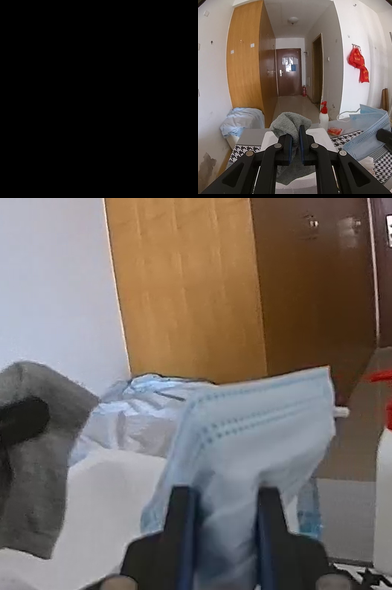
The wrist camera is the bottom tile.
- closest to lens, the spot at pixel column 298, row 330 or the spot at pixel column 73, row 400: The spot at pixel column 73, row 400
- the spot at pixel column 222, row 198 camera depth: 139 cm
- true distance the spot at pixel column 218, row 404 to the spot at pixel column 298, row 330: 177 cm
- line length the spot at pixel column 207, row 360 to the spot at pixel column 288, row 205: 70 cm
